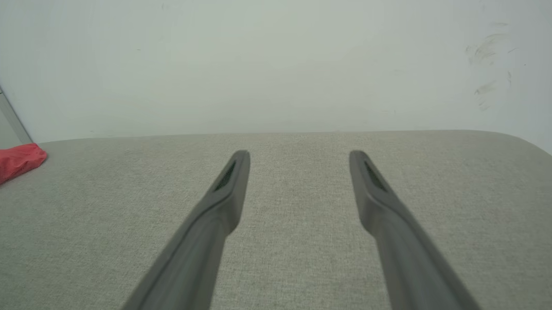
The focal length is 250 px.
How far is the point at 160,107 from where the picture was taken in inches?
28.93

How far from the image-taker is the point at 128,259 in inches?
10.15

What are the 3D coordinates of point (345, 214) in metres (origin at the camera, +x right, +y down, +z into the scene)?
(0.077, 0.065, 0.271)

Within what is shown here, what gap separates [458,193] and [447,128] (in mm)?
411

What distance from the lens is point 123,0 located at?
604mm

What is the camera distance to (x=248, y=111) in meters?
0.688

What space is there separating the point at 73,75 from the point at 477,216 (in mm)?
979

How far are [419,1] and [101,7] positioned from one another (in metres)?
0.750

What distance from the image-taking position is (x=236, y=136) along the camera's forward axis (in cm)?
50.3

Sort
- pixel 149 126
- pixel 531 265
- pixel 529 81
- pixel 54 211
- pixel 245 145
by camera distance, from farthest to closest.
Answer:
pixel 149 126
pixel 529 81
pixel 245 145
pixel 54 211
pixel 531 265

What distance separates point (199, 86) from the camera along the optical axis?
67.8 cm

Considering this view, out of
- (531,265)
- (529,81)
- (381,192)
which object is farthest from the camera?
(529,81)

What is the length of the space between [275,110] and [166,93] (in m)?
0.308

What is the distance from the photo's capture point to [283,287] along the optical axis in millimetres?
214

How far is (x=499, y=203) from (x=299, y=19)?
506mm

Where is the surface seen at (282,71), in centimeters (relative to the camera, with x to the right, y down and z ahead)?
(1.6, -20.9, 61.5)

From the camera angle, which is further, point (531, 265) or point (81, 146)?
point (81, 146)

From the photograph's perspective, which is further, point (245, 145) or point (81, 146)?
point (81, 146)

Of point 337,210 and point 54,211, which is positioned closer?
point 337,210

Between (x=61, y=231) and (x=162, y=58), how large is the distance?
1.620ft

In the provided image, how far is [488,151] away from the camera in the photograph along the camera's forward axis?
13.93 inches

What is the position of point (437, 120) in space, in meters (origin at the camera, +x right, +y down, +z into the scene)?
(0.409, -0.089, 0.598)

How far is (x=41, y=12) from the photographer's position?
65.5cm
